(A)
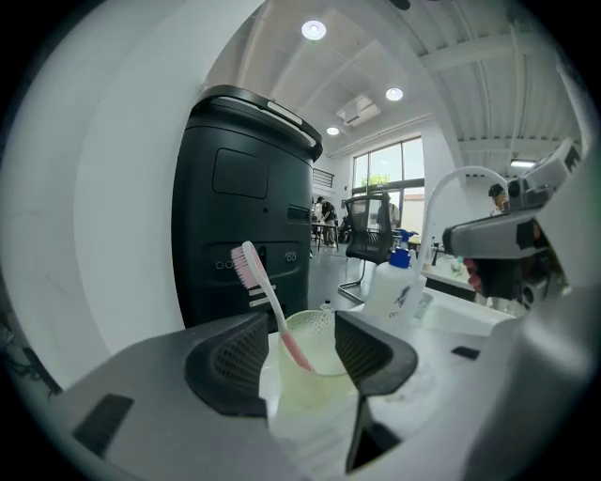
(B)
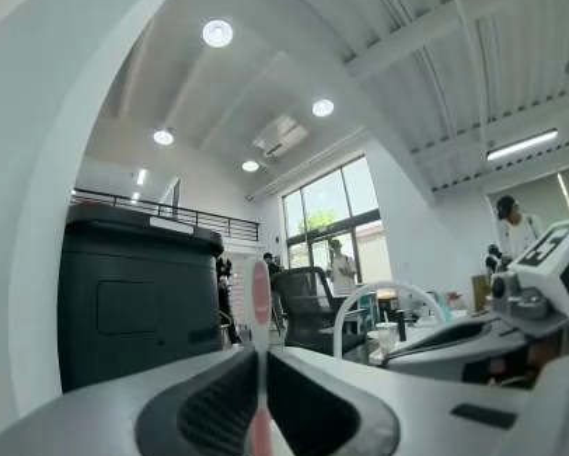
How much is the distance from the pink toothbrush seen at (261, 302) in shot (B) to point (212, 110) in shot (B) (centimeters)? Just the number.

631.7

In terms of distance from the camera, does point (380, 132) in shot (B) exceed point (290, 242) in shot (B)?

no

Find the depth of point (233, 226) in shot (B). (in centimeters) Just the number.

690.7

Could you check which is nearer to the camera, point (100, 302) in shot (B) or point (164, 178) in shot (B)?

point (100, 302) in shot (B)

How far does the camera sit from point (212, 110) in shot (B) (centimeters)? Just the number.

515.5

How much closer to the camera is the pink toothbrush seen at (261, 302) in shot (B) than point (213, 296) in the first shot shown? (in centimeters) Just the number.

24.7

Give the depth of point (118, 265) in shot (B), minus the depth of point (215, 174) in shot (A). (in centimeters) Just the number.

9.0

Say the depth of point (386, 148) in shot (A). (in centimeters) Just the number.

462.8

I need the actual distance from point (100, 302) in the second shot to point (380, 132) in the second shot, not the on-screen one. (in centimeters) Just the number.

260.7

